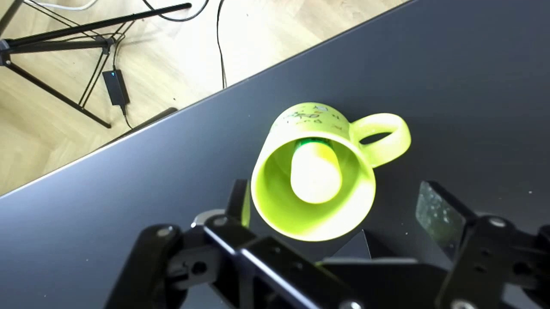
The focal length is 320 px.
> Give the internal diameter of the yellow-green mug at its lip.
78 mm
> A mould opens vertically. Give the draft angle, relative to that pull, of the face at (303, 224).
15 deg
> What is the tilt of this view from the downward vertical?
22 deg
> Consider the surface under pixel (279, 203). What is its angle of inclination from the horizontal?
86 deg
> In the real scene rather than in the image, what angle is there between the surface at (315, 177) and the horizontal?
32 deg
